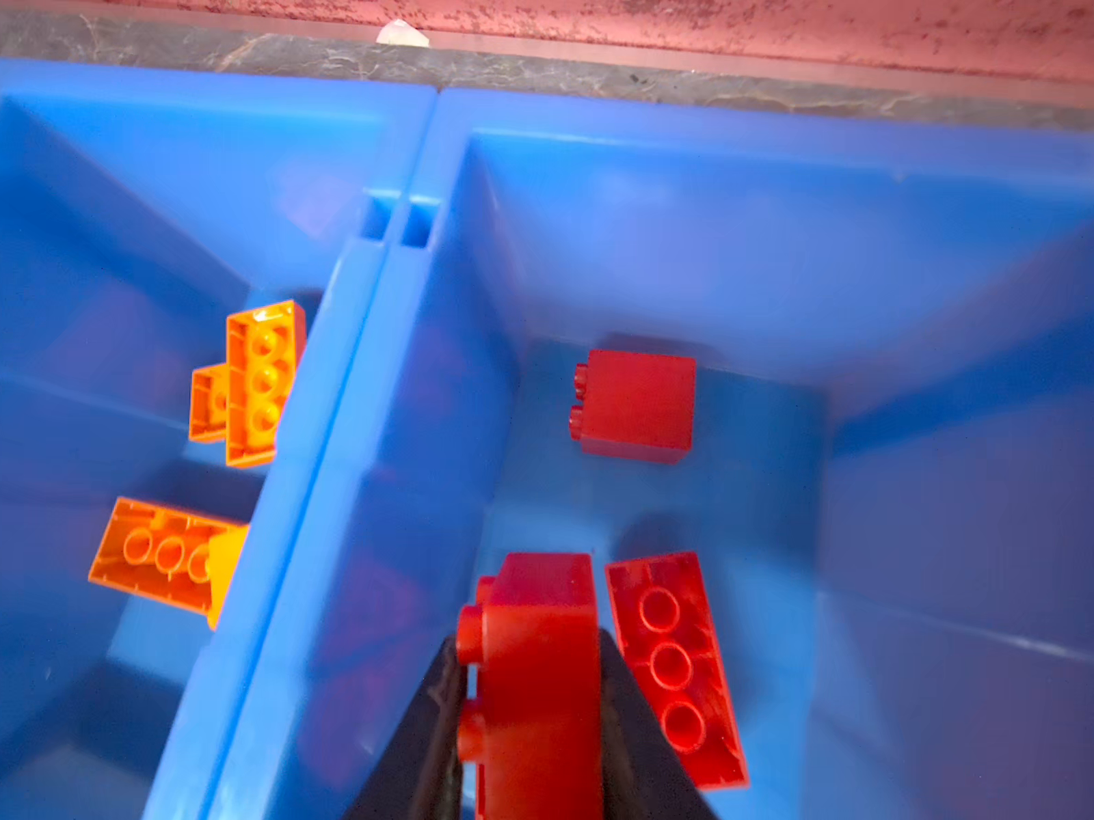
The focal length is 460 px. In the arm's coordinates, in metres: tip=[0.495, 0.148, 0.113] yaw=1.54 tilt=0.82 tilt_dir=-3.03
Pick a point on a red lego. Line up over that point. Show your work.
Red lego: at (538, 682)
Spot straight below the gripper: (514, 661)
Gap right in the picture: about 0.007 m
Gap up in the picture: about 0.000 m
Picture right, in the arm's axes = (cos(yaw), sin(yaw)) = (cos(1.54), sin(1.54)) = (0.031, 1.000)
Picture up, in the arm's axes = (-sin(yaw), cos(yaw)) = (-1.000, 0.031)
Move = gap right * picture right + gap up * picture up = 0.007 * (0.031, 1.000) + 0.000 * (-1.000, 0.031) = (0.000, 0.007) m
New position = tip + move = (0.495, 0.148) + (0.000, 0.007) = (0.495, 0.155) m
Distance to move = sqrt(0.000^2 + 0.007^2) = 0.007 m
Already lined up (within 0.02 m)? 0.007 < 0.02, so yes
